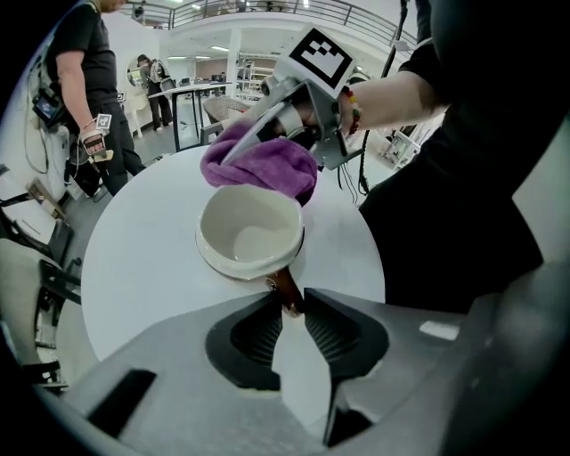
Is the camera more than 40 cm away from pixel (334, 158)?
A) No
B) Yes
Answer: A) No
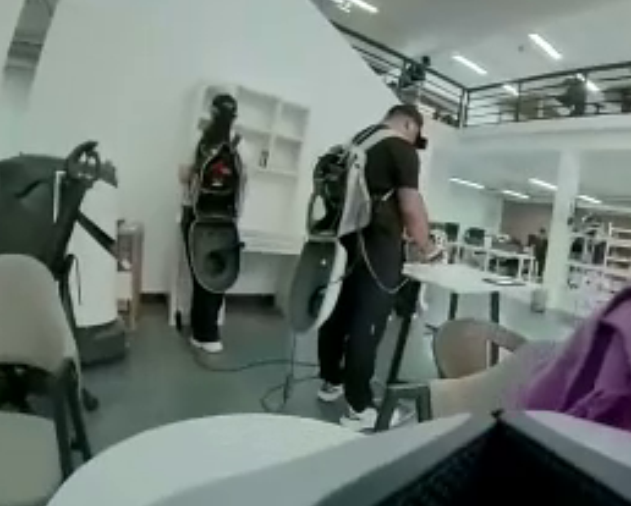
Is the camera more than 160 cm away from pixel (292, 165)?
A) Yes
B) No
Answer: A) Yes
